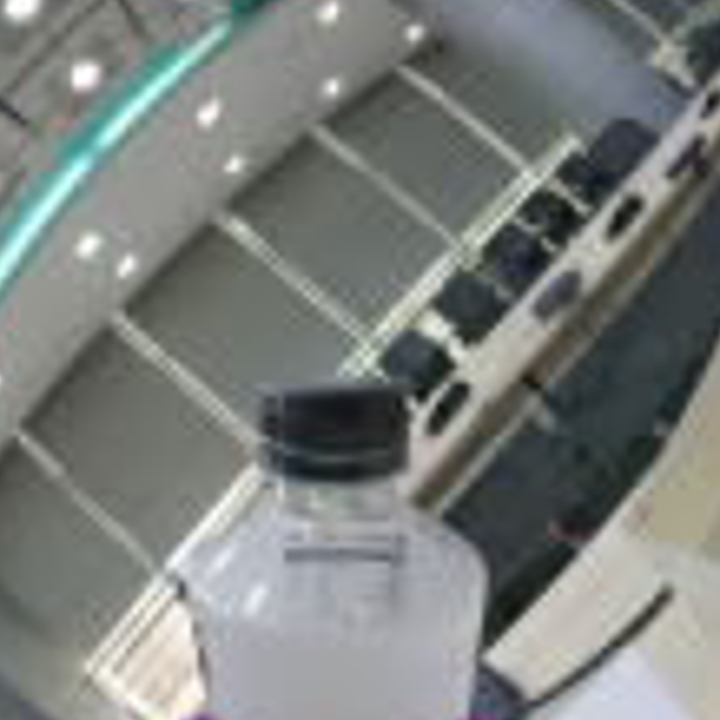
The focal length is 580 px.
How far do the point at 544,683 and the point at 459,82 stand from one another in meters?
6.527

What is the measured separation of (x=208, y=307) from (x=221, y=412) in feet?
3.201

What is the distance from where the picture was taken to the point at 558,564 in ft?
6.228

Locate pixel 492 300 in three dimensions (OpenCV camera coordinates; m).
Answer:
(1.152, -0.554, 4.997)

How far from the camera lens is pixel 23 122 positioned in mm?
2212

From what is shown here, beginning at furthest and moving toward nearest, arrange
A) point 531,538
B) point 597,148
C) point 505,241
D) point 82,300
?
point 505,241, point 82,300, point 597,148, point 531,538

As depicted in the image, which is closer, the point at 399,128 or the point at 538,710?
the point at 538,710

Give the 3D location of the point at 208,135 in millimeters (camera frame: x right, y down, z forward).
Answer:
(-1078, -1709, 3944)

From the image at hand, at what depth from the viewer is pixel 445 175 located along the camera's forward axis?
5.678 meters

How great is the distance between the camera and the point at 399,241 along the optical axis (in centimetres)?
549.5

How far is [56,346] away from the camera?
4.238 m

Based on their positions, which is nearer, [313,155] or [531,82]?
[531,82]

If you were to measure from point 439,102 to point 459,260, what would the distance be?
74.14 inches

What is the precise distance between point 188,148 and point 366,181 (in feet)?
6.957

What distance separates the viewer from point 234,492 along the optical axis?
4859mm

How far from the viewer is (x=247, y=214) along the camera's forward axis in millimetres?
5317

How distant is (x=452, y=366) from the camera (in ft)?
16.067

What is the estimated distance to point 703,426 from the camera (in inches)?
15.51

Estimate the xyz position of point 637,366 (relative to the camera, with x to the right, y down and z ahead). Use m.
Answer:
(0.912, -0.016, 1.759)

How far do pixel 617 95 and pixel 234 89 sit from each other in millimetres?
2784

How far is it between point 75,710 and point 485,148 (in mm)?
6626

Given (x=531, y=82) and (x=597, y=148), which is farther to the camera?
(x=531, y=82)

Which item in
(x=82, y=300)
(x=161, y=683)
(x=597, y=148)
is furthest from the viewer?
(x=161, y=683)
